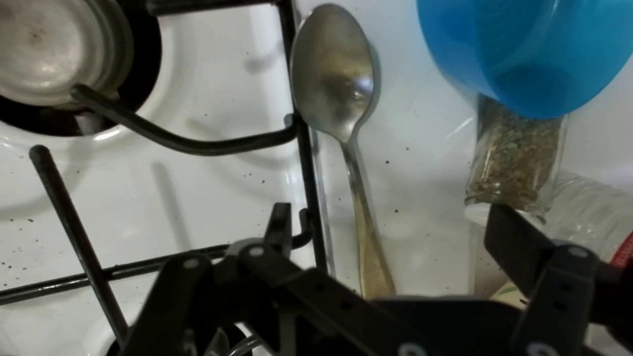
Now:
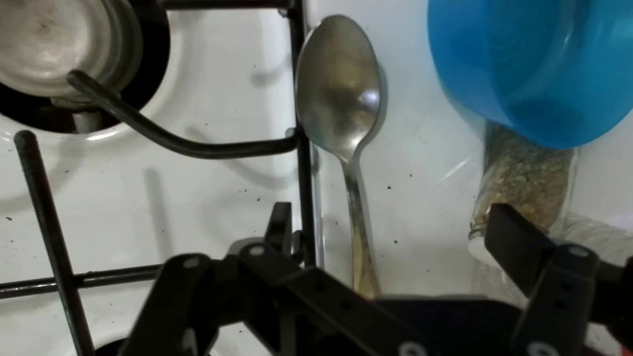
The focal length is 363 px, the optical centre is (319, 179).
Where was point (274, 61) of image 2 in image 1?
[266, 47]
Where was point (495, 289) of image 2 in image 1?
hidden
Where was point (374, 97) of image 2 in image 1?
[367, 78]
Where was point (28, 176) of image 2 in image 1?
[48, 187]
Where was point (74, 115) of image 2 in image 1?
[76, 117]
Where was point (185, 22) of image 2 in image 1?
[174, 16]
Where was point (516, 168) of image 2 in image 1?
[507, 135]
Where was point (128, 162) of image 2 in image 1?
[135, 158]
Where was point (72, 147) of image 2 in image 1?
[80, 149]
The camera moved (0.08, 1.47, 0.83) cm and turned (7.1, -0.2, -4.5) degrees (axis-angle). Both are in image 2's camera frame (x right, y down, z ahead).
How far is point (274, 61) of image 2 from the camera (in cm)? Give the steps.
Match in image 1: (266, 47)
Lens distortion: small
Without the rotation = (266, 47) rotated by (-7.1, 0.2, 4.5) degrees = (278, 92)
Disparity in y = 92 - 61 = 31 px
Pixels from centre = 92 - 179 = -87 px
Depth = (focal length * move down - pixels from centre * move ahead) / disparity = (363 * 1.47 - (-87) * 0.83) / 31 = (533.61 - (-72.21)) / 31 = 605.82 / 31 = 19.5 cm
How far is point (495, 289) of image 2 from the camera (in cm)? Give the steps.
Match in image 1: hidden, so can't triangulate
Depth by eye ~ 23.7 cm
